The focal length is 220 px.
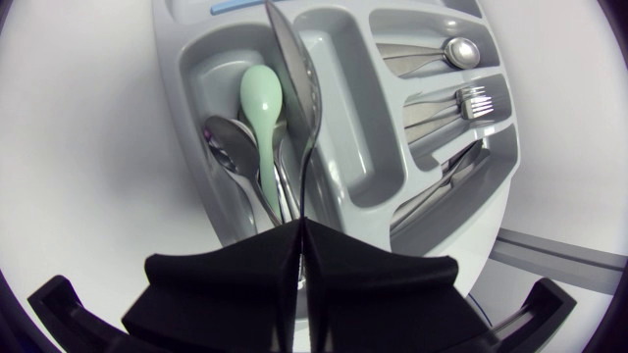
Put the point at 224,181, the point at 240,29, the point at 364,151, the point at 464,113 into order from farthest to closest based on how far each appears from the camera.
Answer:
the point at 464,113 → the point at 364,151 → the point at 224,181 → the point at 240,29

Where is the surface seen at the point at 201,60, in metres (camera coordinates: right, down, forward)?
(-0.064, -0.065, 0.117)

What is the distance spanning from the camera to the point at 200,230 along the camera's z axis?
13.4 centimetres

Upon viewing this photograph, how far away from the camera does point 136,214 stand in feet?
0.39

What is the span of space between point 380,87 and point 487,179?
0.648 feet

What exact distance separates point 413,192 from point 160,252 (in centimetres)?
17.9

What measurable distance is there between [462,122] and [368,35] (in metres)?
0.18

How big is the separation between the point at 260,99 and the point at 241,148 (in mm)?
30

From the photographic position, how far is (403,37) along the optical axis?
0.586ft

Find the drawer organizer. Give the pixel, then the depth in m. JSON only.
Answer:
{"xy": [349, 117], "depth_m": 0.152}

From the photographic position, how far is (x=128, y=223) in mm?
115

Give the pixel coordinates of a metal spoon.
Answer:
[293,79]

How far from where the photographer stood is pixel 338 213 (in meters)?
0.12

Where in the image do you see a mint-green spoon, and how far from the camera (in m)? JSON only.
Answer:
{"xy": [262, 98], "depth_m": 0.122}

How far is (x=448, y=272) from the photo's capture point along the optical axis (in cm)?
4.0

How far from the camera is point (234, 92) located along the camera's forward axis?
13.5 cm

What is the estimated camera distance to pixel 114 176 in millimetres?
111

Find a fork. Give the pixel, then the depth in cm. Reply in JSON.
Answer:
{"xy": [469, 100], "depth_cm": 21.3}

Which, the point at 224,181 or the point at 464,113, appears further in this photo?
the point at 464,113

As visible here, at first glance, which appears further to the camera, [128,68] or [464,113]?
[464,113]

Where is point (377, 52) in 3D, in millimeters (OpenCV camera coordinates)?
(45, -71, 122)
